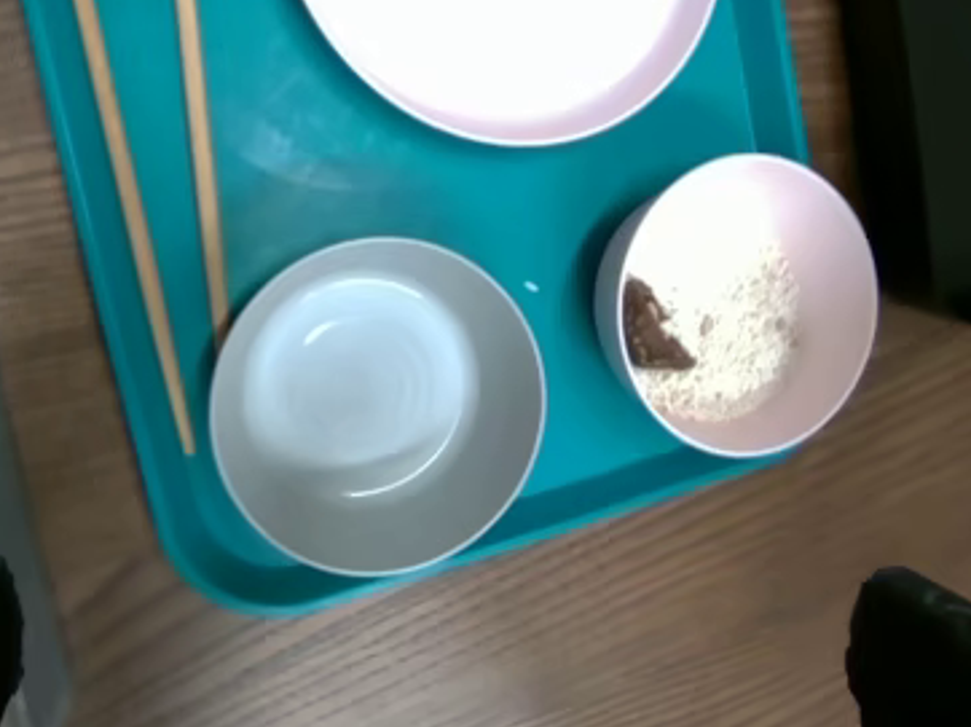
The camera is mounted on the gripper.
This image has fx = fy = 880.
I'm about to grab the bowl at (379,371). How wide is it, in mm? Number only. 126
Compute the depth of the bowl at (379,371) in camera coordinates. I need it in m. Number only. 0.349
